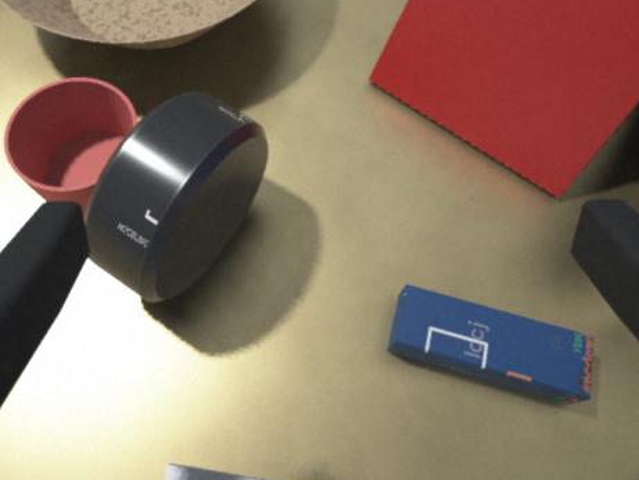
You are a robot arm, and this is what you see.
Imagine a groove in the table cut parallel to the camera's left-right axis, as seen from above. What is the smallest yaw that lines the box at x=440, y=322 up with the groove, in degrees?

15

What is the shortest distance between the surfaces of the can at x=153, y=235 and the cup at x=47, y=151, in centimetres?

1.3

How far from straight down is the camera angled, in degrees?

21

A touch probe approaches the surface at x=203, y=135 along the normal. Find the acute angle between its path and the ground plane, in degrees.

74

